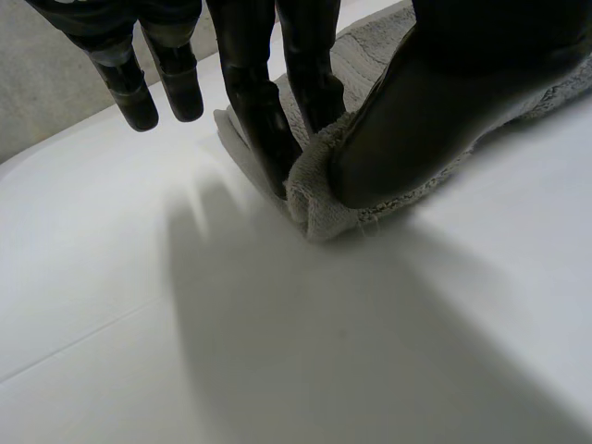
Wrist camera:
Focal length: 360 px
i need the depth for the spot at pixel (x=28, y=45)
0.519 metres

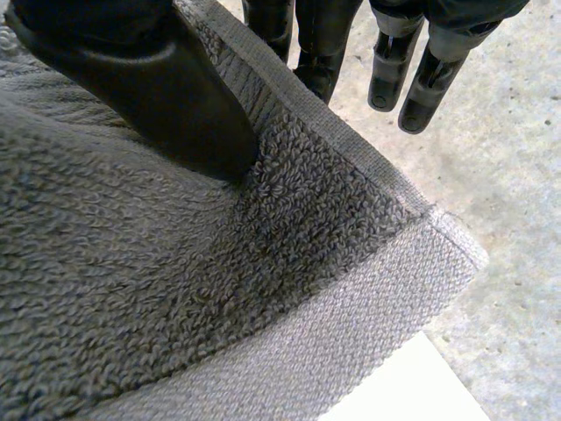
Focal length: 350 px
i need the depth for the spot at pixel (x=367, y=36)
0.475 metres

